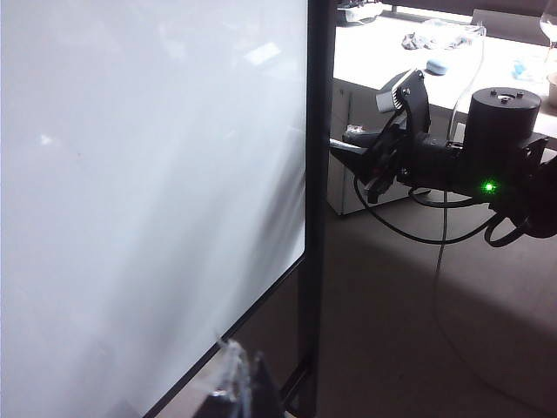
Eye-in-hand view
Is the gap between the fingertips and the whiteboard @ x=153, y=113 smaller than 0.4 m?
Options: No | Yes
Yes
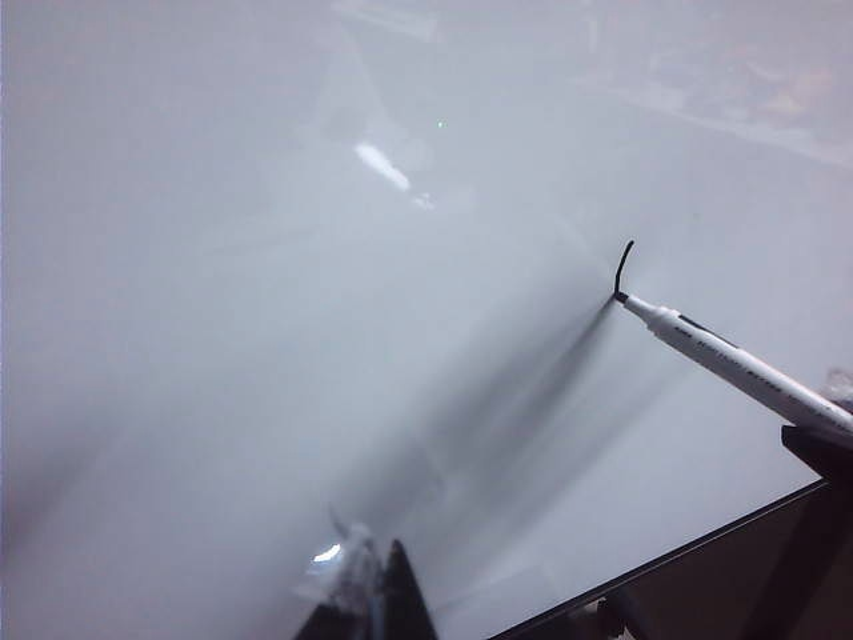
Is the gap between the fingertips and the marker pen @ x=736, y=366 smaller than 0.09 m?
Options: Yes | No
No
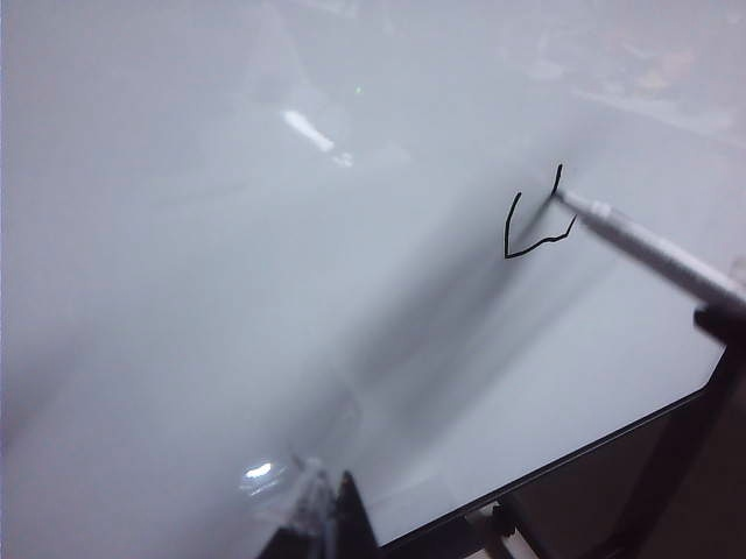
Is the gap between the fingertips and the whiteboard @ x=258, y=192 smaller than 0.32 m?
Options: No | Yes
Yes
